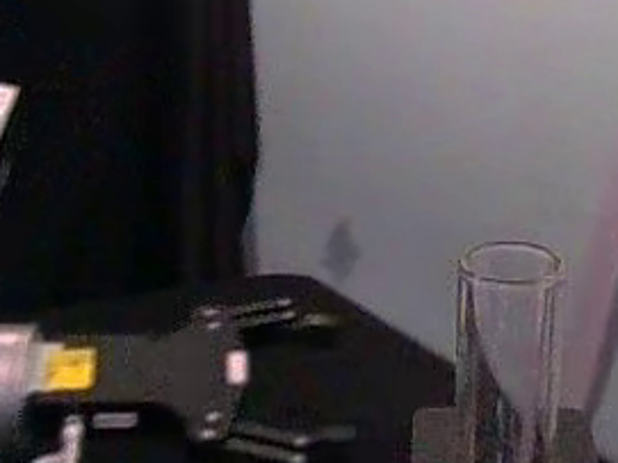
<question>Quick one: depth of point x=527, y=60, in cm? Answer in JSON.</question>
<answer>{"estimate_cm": 65.2}</answer>
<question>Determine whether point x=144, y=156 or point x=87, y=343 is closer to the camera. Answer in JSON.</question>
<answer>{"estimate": "point x=87, y=343"}</answer>
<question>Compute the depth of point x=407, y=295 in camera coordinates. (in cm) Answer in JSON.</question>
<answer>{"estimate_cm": 84.8}</answer>
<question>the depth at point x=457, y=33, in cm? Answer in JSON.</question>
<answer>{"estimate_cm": 72.2}</answer>
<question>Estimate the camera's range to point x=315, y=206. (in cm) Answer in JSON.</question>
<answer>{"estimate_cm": 98.8}</answer>
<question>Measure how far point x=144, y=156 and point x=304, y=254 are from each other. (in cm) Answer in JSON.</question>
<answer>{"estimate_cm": 22.6}</answer>
